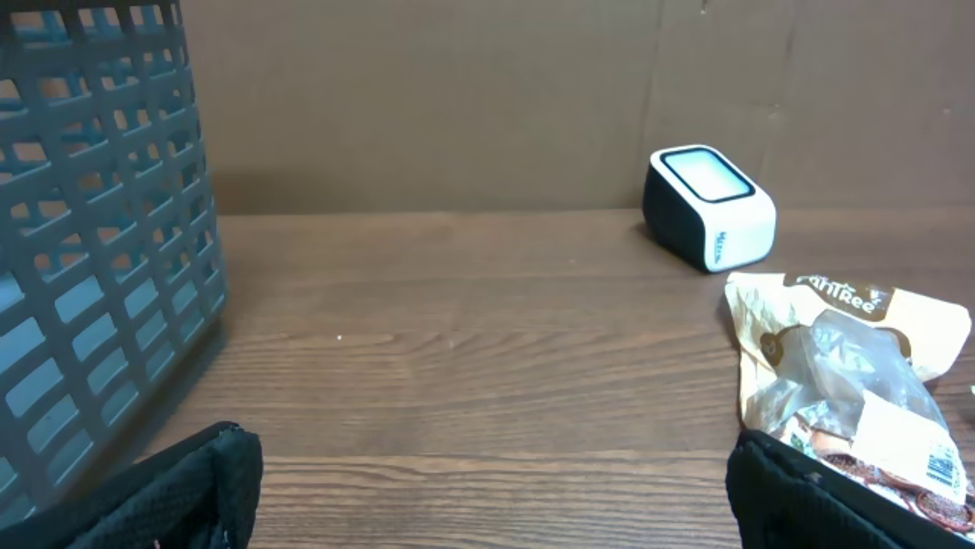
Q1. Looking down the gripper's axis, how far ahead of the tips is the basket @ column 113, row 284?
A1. 6.1 inches

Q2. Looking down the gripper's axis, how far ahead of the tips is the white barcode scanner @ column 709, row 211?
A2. 14.4 inches

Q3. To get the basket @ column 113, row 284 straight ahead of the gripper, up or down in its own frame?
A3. down

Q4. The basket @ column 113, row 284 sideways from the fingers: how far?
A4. left: 7.7 inches

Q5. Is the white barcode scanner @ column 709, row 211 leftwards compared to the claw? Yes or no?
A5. no

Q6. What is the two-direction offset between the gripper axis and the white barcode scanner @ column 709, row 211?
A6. right: 8.0 inches; down: 3.0 inches

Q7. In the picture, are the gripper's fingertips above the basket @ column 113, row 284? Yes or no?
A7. no

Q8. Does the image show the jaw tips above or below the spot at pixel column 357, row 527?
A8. above

